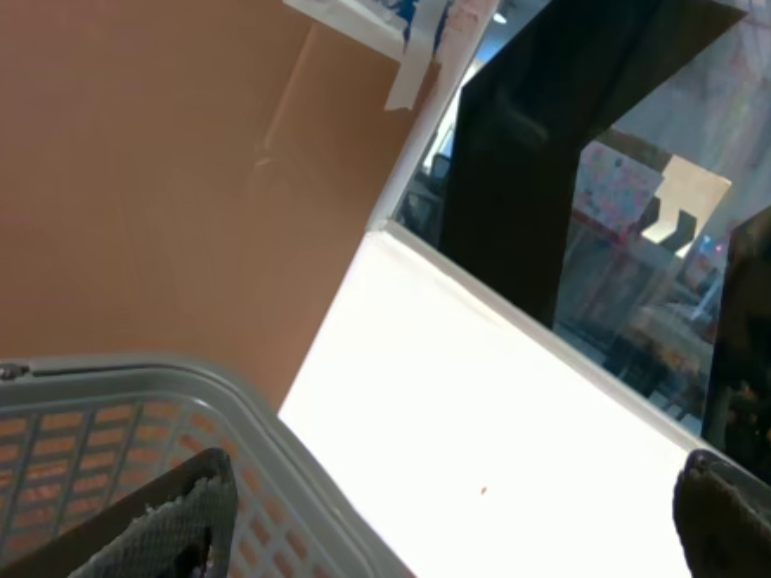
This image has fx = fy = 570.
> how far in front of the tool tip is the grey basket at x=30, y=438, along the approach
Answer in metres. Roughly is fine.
0.23
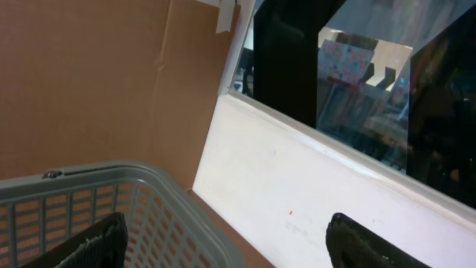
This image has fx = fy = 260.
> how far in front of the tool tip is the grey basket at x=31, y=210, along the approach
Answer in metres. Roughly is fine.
0.21
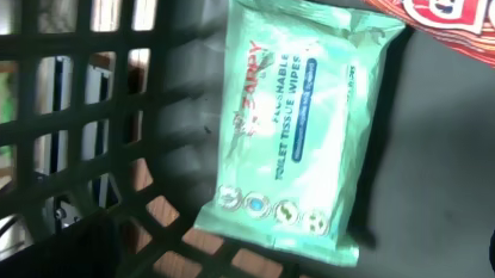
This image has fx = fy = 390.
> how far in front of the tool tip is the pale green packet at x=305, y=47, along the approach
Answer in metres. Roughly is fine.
0.10
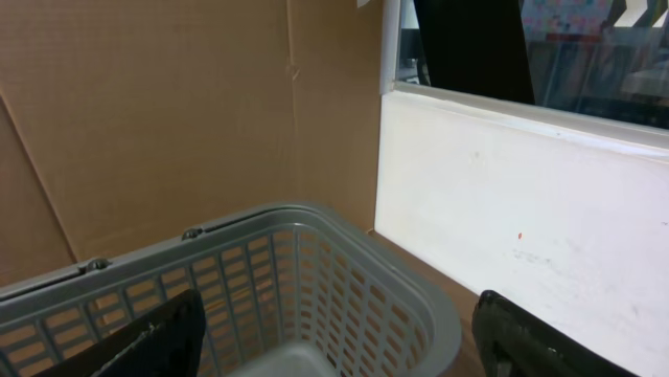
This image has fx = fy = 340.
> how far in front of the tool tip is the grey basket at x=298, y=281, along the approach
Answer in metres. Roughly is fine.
0.31
